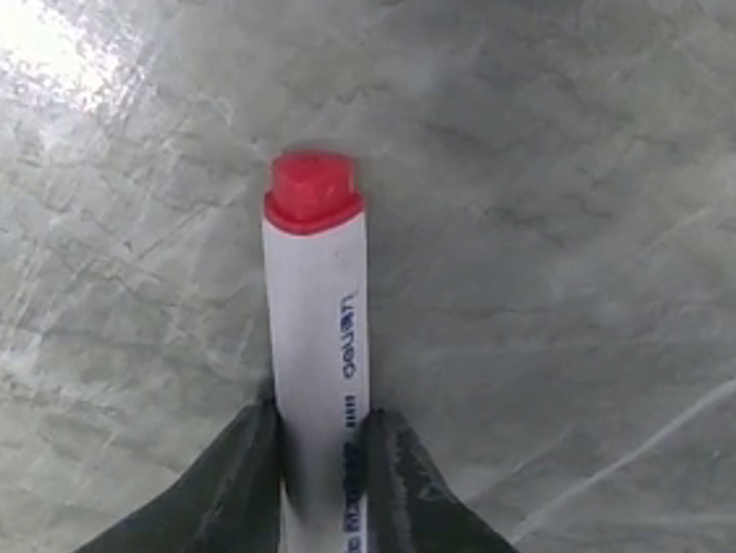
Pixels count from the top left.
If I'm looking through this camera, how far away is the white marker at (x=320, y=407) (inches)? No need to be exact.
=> The white marker at (x=320, y=407) sits about 6 inches away.
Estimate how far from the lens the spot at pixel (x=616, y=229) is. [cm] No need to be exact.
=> Roughly 14 centimetres.
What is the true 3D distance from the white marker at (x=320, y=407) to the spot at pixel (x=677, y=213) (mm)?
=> 55 millimetres or so.
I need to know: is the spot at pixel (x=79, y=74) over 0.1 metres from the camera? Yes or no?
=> Yes
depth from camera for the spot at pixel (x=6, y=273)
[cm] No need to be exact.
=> Looks like 14 centimetres.
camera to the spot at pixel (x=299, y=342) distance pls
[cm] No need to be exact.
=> Approximately 14 centimetres.
